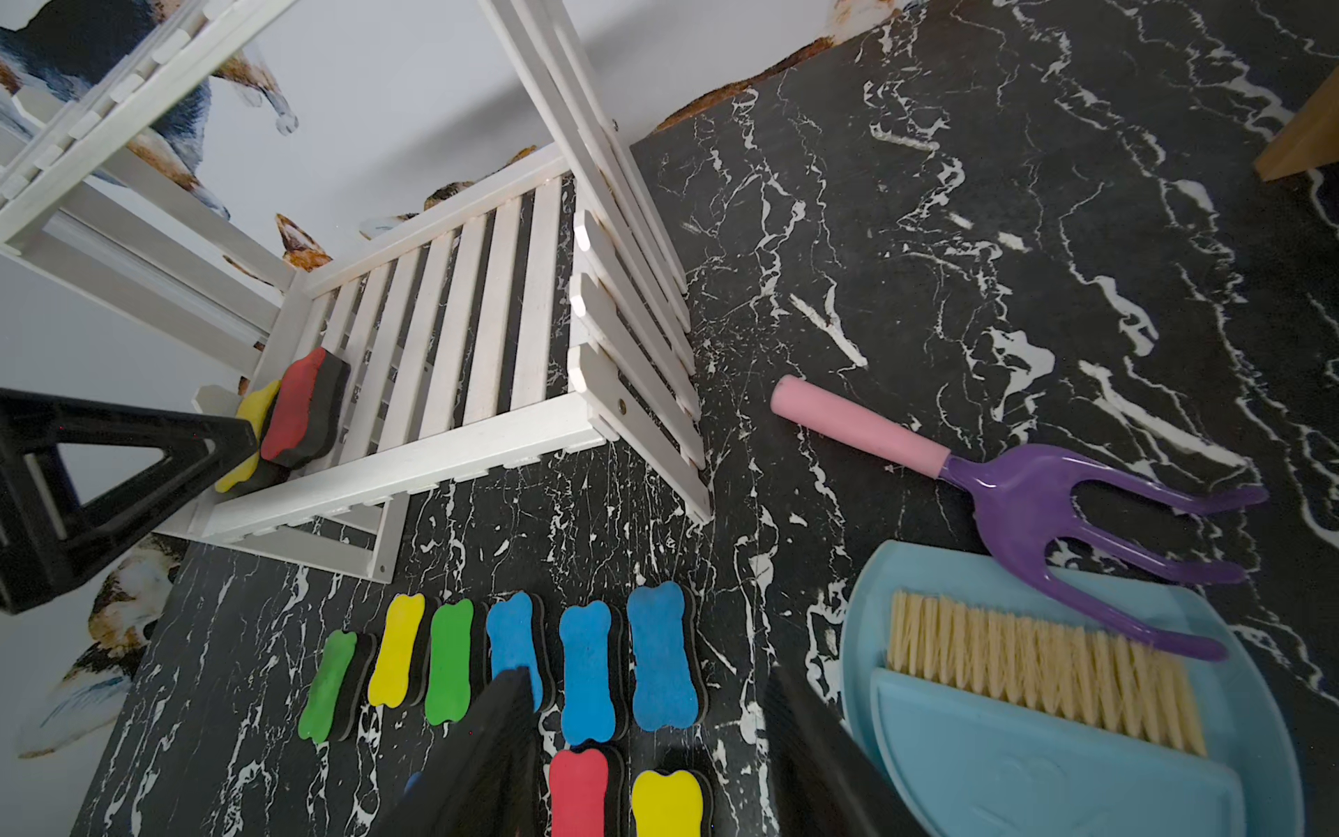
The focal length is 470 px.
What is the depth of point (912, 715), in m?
0.217
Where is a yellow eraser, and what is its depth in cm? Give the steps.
Position in the image: (667, 797)
Opposite edges: (632, 803), (704, 803)
Apparent size = 704 - 632 = 72 px
Real size: about 3.8 cm
Depth = focal length * real size / apparent size = 470 * 3.8 / 72 = 24.8 cm
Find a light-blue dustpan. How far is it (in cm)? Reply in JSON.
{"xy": [992, 768], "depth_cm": 20.0}
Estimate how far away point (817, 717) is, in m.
0.076
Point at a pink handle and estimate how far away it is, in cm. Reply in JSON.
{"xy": [802, 402], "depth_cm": 29.2}
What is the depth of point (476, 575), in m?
0.373
